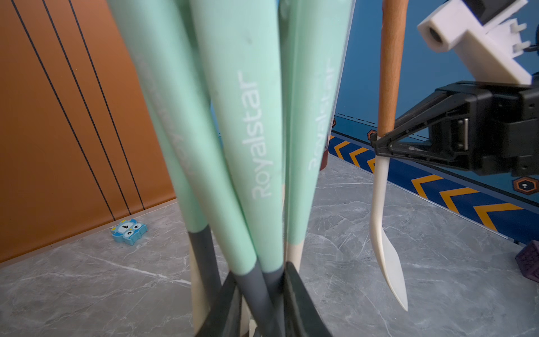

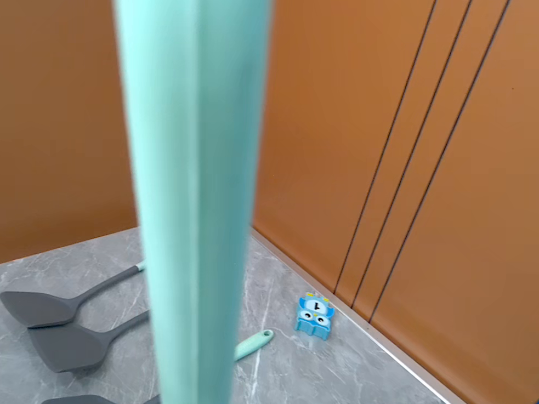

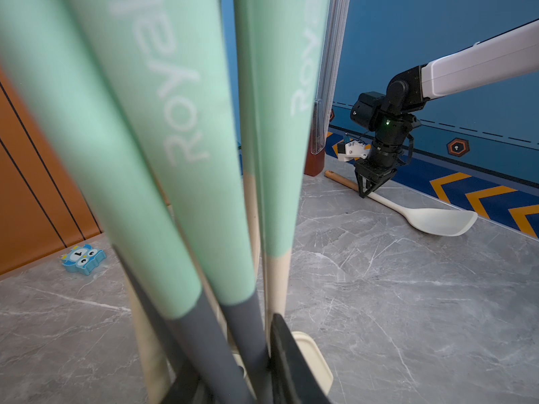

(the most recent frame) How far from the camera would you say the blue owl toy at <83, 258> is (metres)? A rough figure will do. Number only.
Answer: 0.40
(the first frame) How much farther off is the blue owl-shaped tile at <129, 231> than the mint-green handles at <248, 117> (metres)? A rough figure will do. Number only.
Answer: 0.39
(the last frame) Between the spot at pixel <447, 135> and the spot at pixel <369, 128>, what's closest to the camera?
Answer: spot at pixel <369, 128>
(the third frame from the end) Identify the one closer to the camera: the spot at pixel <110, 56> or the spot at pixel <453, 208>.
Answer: spot at pixel <110, 56>
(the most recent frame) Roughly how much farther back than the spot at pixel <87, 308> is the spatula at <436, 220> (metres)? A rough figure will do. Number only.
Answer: 0.22
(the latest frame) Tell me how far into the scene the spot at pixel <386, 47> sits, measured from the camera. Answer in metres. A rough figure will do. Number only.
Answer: 0.67
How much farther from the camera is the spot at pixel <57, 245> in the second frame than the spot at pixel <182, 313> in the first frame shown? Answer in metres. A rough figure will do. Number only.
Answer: 0.32
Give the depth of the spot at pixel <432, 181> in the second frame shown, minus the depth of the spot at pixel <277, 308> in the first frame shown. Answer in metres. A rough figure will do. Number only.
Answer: 0.44
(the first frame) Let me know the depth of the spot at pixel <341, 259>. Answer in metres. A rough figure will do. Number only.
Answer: 0.41
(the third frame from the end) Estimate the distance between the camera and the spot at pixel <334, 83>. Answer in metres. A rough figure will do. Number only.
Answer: 0.06
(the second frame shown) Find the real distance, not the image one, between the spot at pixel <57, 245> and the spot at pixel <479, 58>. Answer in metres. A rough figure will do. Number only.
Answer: 0.69
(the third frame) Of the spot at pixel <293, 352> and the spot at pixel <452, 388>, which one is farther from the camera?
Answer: spot at pixel <452, 388>
